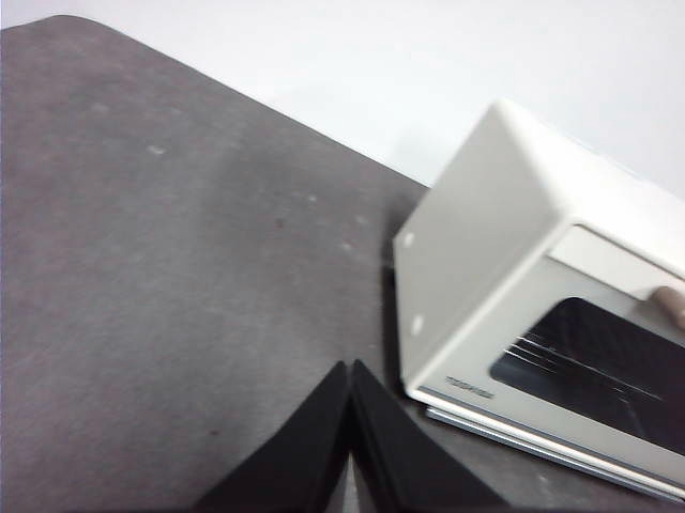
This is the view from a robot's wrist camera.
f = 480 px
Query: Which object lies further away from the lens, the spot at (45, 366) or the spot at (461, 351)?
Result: The spot at (461, 351)
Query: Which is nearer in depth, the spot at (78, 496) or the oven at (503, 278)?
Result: The spot at (78, 496)
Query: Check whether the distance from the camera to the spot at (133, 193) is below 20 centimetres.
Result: No
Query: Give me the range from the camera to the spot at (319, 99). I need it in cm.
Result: 70.4 centimetres
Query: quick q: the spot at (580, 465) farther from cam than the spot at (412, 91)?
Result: No
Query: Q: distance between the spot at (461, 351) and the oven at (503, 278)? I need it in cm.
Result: 6.5 centimetres
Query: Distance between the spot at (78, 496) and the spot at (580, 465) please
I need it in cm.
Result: 37.0 centimetres
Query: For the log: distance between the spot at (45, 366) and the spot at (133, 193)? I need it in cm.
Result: 19.0 centimetres
